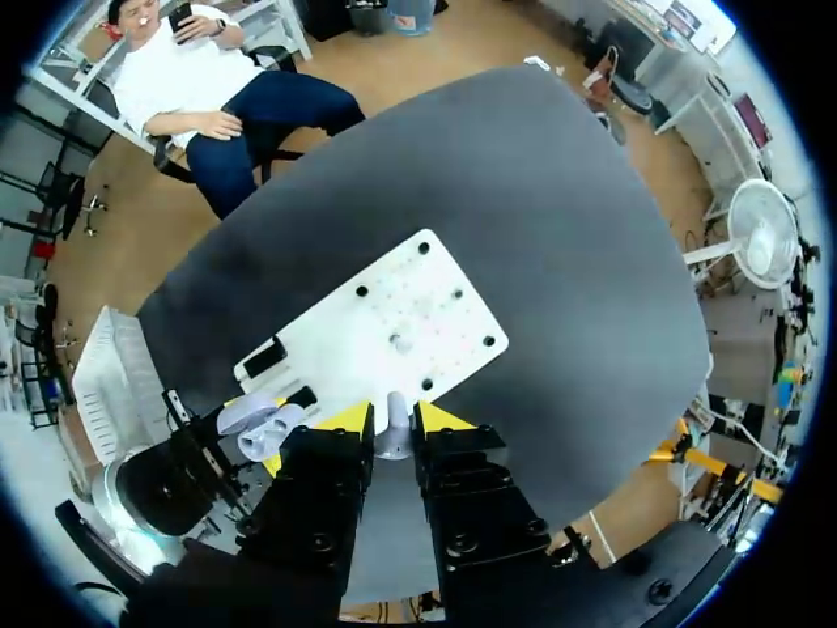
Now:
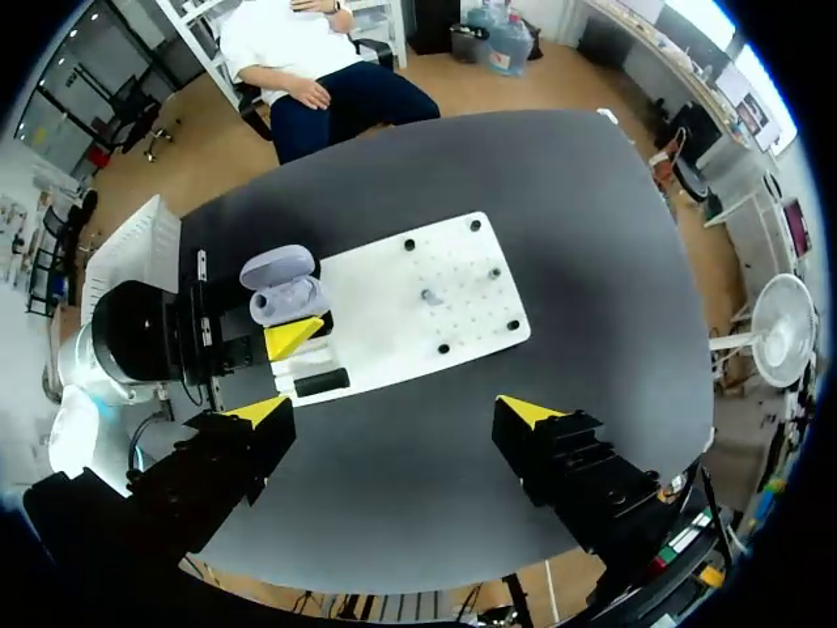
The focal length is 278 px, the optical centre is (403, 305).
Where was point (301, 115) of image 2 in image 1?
[217, 151]
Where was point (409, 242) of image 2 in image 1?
[362, 289]
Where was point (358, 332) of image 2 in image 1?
[341, 396]
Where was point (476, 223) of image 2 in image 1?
[424, 245]
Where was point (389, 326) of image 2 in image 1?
[369, 378]
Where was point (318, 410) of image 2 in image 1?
hidden
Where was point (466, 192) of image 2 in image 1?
[406, 207]
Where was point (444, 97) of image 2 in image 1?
[357, 78]
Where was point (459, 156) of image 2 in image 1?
[387, 167]
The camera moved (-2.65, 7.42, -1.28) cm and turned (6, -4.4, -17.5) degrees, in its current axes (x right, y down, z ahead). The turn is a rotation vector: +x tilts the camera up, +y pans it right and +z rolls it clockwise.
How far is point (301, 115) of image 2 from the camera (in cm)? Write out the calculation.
Match in image 1: (217, 151)
Lens distortion: too large to triangulate
Depth by eye: about 67.6 cm
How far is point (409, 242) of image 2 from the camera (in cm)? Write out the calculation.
Match in image 1: (362, 289)
Lens distortion: small
Corrected for the turn = (362, 289) rotated by (-6, 4.4, 17.5) degrees = (386, 309)
Parallax in y = 309 - 242 = 67 px
Pixels from centre = 309 - 305 = 4 px
Depth = (focal length * move down - pixels from centre * move ahead) / parallax = (278 * 7.42 - 4 * (-1.28)) / 67 = (2062.76 - (-5.12)) / 67 = 2067.88 / 67 = 30.9 cm
